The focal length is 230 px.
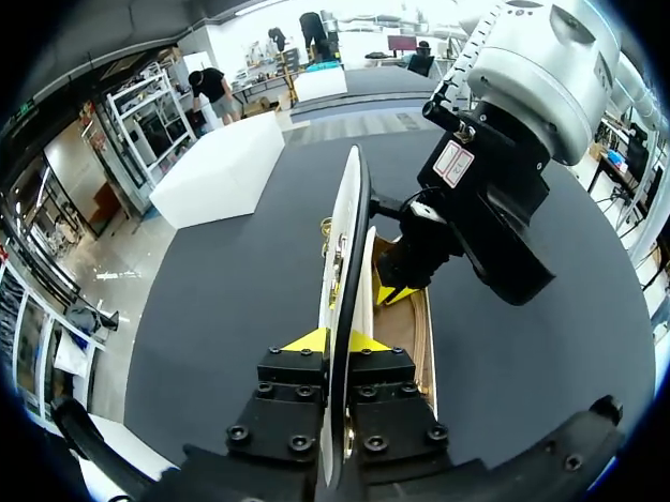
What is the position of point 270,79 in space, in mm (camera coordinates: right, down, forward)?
(-1411, -3752, 3779)

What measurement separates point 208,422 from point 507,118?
47.9 centimetres

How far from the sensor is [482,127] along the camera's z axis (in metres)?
0.096

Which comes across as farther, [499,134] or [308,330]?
[308,330]

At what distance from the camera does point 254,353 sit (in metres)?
0.309

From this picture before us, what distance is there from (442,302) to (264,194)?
49.2 centimetres

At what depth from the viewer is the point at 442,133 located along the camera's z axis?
2.047 ft

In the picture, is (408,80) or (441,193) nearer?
(441,193)

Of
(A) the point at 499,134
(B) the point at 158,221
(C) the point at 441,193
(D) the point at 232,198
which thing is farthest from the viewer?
(B) the point at 158,221

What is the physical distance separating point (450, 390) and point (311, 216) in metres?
0.408

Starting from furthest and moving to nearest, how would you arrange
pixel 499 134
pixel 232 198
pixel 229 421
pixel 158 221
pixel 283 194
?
pixel 158 221 > pixel 283 194 > pixel 232 198 > pixel 229 421 > pixel 499 134

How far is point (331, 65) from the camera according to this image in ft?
5.097

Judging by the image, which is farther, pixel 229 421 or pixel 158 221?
pixel 158 221

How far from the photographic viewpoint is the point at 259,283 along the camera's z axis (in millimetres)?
391

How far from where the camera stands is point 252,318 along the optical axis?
348mm

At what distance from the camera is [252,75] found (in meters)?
3.815

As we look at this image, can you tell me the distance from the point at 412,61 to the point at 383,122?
136.15 inches

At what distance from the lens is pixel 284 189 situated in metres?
0.563

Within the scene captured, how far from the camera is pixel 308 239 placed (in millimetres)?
435

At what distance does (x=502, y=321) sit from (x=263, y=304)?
384mm

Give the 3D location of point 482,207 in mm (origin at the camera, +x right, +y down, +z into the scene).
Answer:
(80, -24, 102)

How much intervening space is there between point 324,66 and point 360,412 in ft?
7.619

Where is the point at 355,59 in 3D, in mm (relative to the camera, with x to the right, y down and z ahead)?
(400, -3760, 3257)
